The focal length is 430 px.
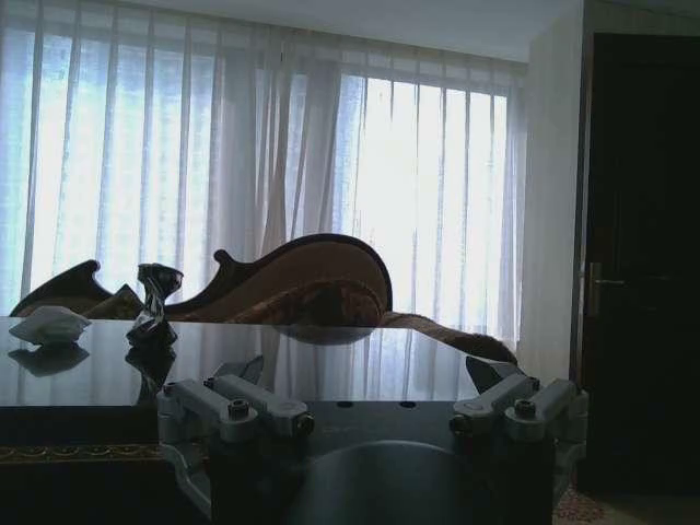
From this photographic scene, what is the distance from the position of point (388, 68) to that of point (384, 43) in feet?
0.53

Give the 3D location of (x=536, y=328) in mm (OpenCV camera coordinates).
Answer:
(976, 322, 2175)

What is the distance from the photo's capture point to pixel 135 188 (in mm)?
2411

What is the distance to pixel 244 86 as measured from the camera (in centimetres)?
252.8

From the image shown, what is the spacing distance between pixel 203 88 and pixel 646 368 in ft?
8.76

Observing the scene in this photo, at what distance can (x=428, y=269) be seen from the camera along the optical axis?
2.74 meters

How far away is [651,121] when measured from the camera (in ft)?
5.95

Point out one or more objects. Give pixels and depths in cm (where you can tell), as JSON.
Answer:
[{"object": "can", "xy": [154, 299], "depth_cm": 49.2}, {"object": "tabletop", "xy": [350, 366]}, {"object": "wad", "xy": [49, 324], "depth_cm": 48.7}]

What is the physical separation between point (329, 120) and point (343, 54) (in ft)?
1.44

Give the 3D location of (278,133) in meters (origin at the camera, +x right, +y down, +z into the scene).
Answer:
(-0.403, -0.793, 2.566)

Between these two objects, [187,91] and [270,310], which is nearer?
[270,310]

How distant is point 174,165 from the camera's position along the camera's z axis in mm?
2453

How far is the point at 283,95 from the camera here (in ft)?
8.45

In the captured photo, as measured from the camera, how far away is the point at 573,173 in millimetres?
1944

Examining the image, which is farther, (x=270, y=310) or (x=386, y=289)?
(x=386, y=289)

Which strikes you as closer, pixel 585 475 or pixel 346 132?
pixel 585 475

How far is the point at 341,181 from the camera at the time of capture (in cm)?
265.7

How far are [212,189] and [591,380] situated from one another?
215.8 cm
